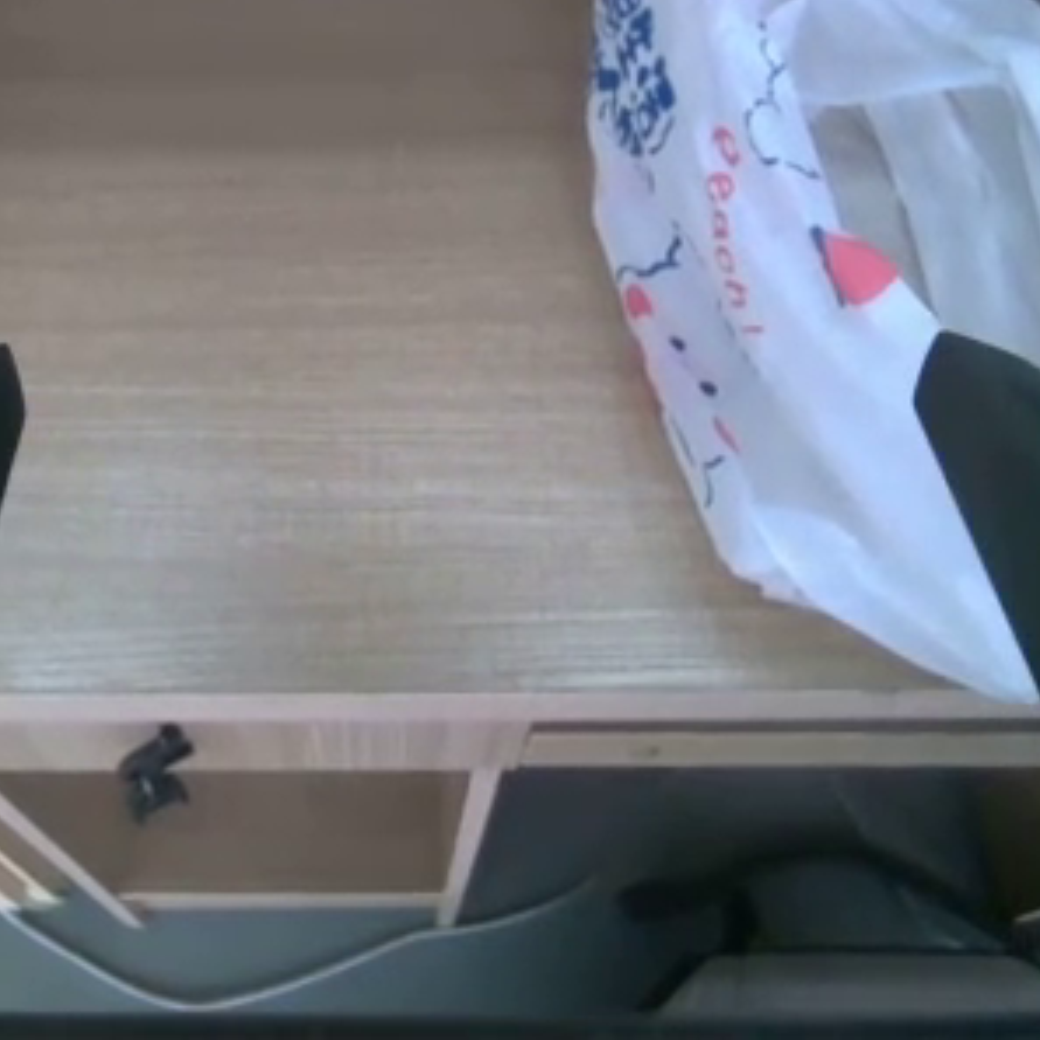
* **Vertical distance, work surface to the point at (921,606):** 0.05m.
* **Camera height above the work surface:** 0.39m.
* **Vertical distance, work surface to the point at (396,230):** 0.00m.
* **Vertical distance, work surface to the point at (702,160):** 0.10m.
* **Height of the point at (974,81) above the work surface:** 0.05m.
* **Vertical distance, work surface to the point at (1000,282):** 0.02m.
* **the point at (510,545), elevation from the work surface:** 0.00m.
